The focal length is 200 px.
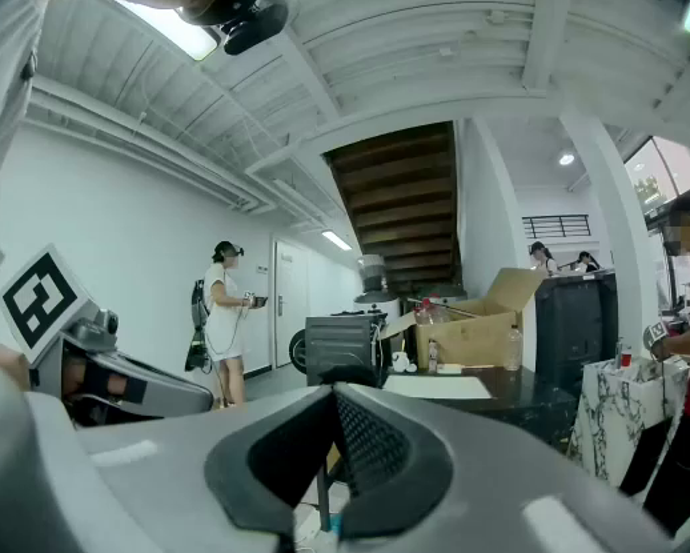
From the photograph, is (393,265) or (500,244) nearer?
(500,244)

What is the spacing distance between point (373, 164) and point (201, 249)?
2.131 m

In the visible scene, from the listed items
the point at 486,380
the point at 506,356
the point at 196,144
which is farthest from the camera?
the point at 196,144

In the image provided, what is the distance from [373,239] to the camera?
8.888ft

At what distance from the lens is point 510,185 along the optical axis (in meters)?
1.162

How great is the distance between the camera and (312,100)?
4.755 feet

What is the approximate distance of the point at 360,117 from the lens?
4.619ft

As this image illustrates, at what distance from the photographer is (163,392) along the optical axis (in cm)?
10.6

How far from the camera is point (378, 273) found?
7.981ft

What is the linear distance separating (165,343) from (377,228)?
2.783 metres

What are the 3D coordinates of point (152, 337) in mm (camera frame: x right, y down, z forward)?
(-1783, 562, 1371)

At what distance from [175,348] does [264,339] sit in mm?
1276

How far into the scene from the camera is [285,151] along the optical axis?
165.0cm

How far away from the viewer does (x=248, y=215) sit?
264.2 cm

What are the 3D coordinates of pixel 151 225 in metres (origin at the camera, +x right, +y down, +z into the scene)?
(-1.859, -0.510, 1.444)

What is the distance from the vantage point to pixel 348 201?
235.2 centimetres

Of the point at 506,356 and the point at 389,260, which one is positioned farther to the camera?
the point at 389,260

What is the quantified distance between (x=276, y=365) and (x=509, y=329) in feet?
9.539

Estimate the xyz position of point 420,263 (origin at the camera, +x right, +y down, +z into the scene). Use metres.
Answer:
(1.104, -0.198, 2.884)

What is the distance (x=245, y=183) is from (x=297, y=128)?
32.50 inches

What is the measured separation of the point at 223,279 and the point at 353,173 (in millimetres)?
1743

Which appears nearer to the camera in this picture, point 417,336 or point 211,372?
point 417,336

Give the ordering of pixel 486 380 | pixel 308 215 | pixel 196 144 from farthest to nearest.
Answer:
pixel 308 215, pixel 196 144, pixel 486 380
